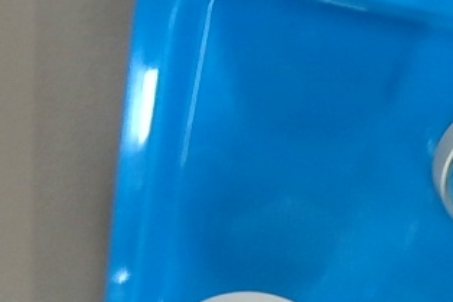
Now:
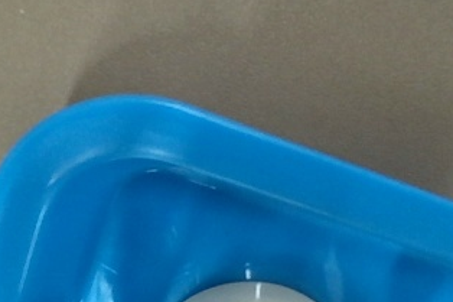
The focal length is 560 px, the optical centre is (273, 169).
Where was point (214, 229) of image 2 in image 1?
[283, 21]
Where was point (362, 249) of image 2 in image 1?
[393, 23]
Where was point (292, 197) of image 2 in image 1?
out of view
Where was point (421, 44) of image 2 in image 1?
out of view
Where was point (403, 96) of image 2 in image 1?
out of view
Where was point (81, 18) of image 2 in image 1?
out of view
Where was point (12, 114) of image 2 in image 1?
out of view
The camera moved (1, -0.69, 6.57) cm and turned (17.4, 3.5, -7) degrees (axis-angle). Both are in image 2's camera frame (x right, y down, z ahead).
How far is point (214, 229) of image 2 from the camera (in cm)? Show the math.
In image 1: (283, 21)
Lens distortion: small
Without the rotation = (283, 21) rotated by (-17.4, -3.5, 7) degrees = (256, 194)
Shift in x = 256 − 214 = 42 px
Pixels from centre = 256 − 273 = -17 px
Depth = (focal length × move right − pixels from centre × move ahead) / shift = (560 × 1 − (-17) × 6.57) / 42 = (560 − (-111.69)) / 42 = 671.69 / 42 = 16.0 cm
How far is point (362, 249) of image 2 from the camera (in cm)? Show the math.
In image 1: (393, 23)
Lens distortion: small
Without the rotation = (393, 23) rotated by (-17.4, -3.5, 7) degrees = (361, 209)
Shift in y = 209 − 249 = -40 px
Pixels from centre = 209 − 169 = 40 px
Depth = (focal length × move down − pixels from centre × move ahead) / shift = (560 × (-0.69) − 40 × 6.57) / (-40) = (-386.4 − 262.8) / (-40) = -649.2 / (-40) = 16.2 cm
